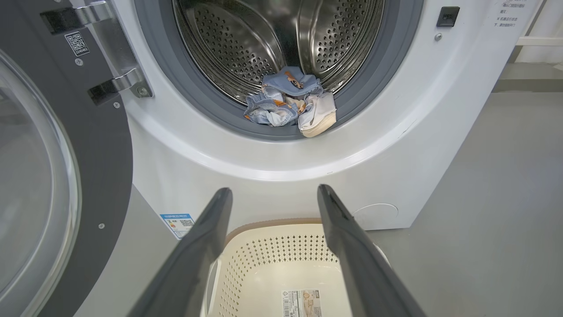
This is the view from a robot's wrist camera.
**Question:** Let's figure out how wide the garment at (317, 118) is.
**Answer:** approximately 52 millimetres

